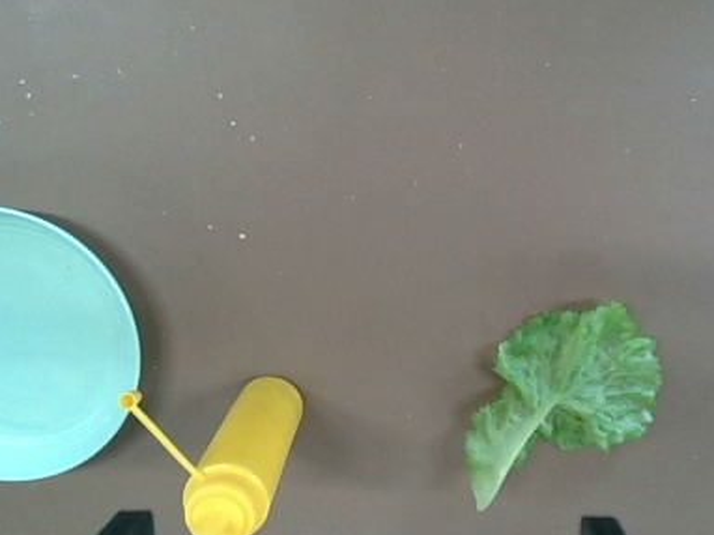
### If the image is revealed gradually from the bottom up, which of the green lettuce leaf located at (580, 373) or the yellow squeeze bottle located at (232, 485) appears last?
the green lettuce leaf

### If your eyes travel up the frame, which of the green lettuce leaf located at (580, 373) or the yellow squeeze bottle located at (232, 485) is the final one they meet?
the green lettuce leaf

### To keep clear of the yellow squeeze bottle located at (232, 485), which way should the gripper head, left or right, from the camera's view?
right

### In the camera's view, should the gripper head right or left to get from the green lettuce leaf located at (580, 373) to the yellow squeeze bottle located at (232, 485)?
left

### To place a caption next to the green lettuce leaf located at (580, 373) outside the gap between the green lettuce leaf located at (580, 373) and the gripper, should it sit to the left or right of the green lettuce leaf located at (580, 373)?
right

